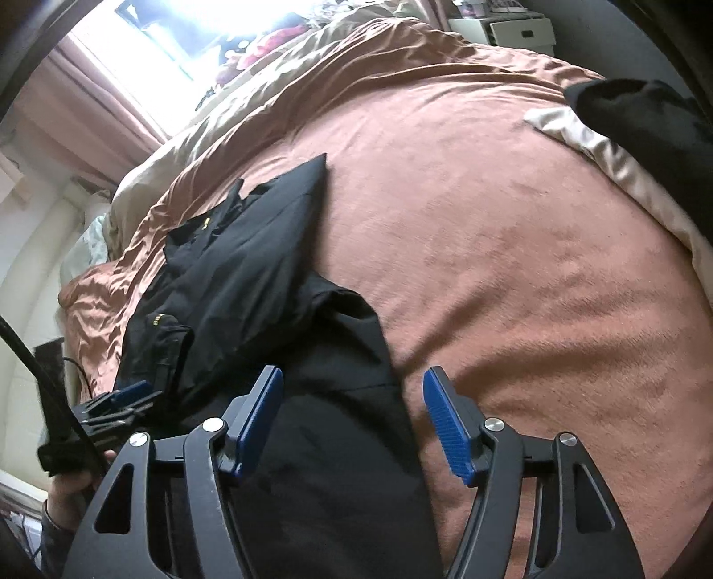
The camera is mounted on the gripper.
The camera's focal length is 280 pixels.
- Is the point at (344, 104) less than 210mm away from where the picture was taken? Answer in JSON.
- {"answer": false}
- How far does the point at (476, 159) lie from the point of view of this shot, in mm? Answer in JSON.
- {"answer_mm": 259}
- Assess if the point at (534, 256) is at a larger distance from the camera than the point at (377, 95). Answer in JSON.
- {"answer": false}
- I want the one farther from the camera, the point at (317, 427) or the point at (453, 163). Answer in JSON.
- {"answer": "point at (453, 163)"}
